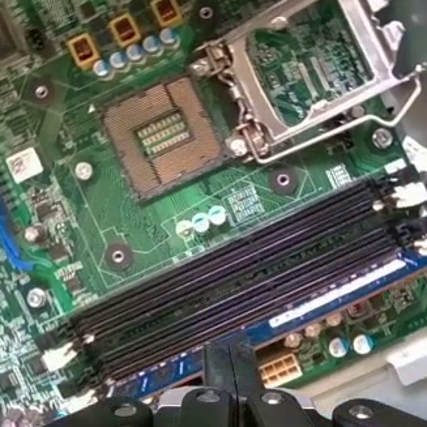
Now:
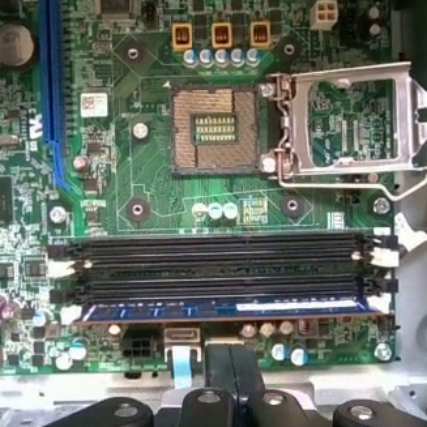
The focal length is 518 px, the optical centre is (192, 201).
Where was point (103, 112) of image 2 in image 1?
[38, 169]
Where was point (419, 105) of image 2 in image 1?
[374, 7]
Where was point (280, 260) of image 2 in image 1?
[295, 246]
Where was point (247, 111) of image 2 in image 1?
[189, 100]
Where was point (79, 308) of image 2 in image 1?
[95, 393]
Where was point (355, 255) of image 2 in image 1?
[376, 205]
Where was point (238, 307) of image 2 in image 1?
[272, 323]
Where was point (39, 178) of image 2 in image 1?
[1, 267]
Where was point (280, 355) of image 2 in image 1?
[341, 351]
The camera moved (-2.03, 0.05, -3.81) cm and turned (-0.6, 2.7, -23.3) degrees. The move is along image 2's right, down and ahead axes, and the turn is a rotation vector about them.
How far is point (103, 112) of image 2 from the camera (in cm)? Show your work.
In image 1: (38, 169)
Lens distortion: small
Corrected for the turn = (38, 169) rotated by (0.6, -2.7, 23.3) degrees = (38, 99)
Parallax in x = 38 - 103 = -65 px
Pixels from centre = 38 - 192 = -154 px
Depth = (focal length * move right - pixels from centre * move ahead) / parallax = (518 * (-2.03) - (-154) * (-3.81)) / (-65) = (-1051.54 - 586.74) / (-65) = -1638.28 / (-65) = 25.2 cm
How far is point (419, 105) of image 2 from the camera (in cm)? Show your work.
In image 1: (374, 7)
Lens distortion: small
Corrected for the turn = (374, 7) rotated by (0.6, -2.7, 23.3) degrees = (410, 86)
Parallax in y = 86 - 105 = -19 px
Pixels from centre = 86 - 201 = -115 px
Depth = (focal length * move down - pixels from centre * move ahead) / parallax = (518 * 0.05 - (-115) * (-3.81)) / (-19) = (25.9 - 438.15) / (-19) = -412.25 / (-19) = 21.7 cm
